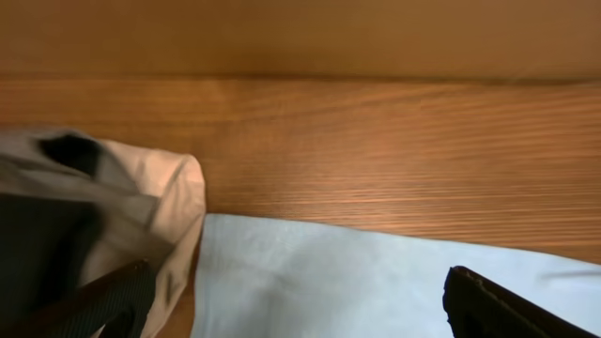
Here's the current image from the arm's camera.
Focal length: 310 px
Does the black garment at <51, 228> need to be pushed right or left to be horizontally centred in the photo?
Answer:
right
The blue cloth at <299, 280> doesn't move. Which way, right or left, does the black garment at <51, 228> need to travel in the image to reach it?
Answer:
right
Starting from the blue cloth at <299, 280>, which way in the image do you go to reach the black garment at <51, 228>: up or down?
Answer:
up
